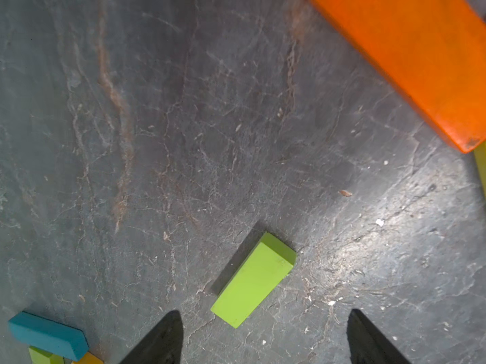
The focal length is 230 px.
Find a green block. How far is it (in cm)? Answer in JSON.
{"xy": [268, 264], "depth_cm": 14.4}
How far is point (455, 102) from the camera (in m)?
0.092
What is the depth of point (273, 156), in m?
0.132
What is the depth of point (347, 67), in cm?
10.7
